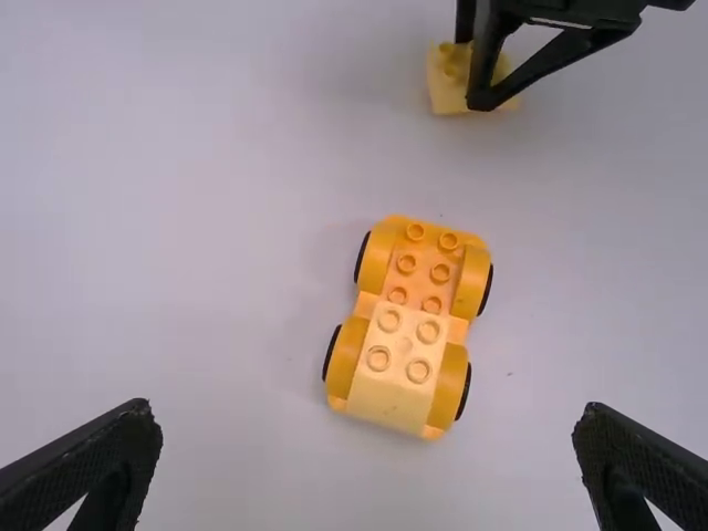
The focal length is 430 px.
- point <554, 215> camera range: 9in
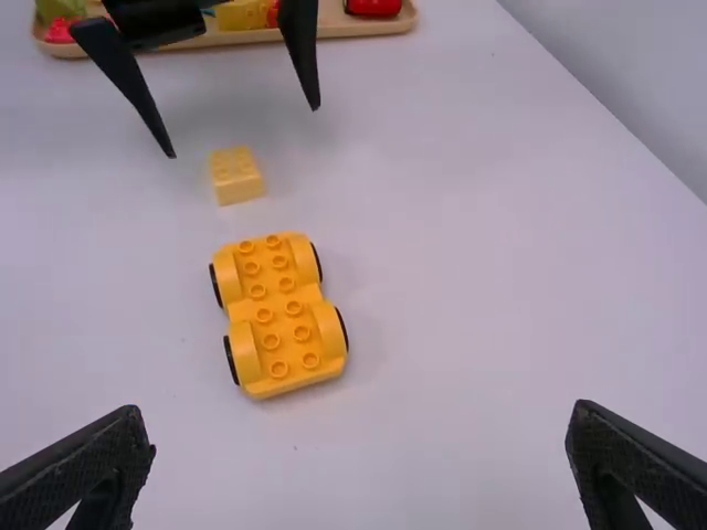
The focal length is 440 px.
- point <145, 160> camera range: 13in
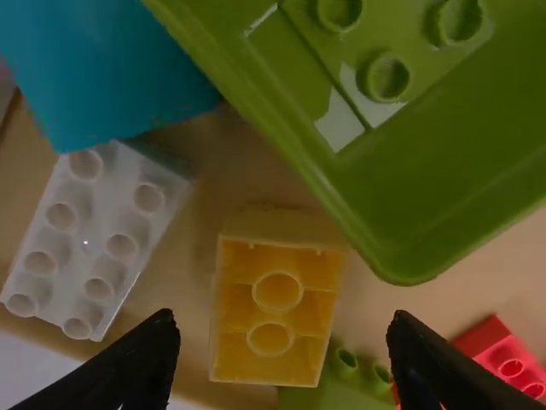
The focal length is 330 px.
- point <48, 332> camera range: 4in
